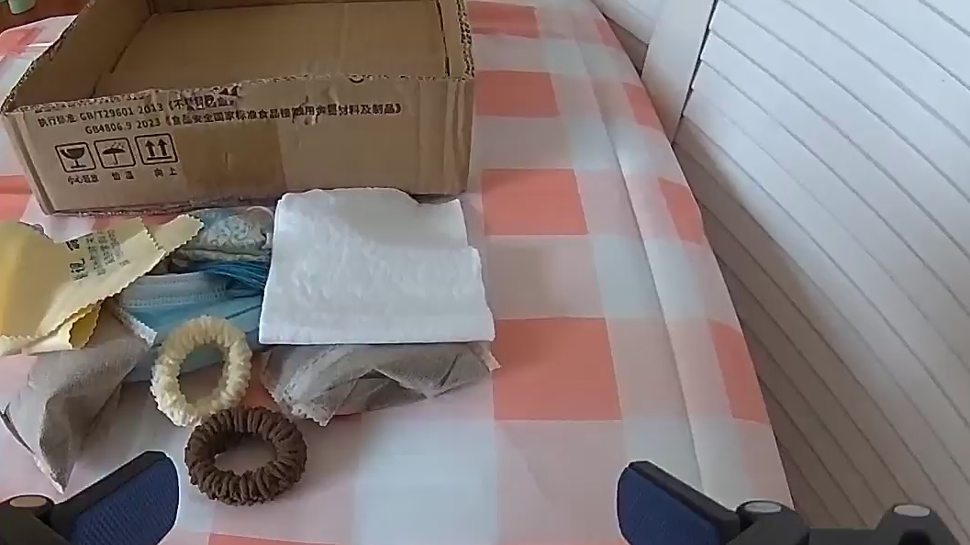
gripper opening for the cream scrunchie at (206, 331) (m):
0.04
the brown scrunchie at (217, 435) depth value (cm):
26
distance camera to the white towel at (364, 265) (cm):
31
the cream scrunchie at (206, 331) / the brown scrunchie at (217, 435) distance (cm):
4
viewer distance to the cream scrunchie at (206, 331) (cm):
28
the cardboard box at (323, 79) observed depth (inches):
12
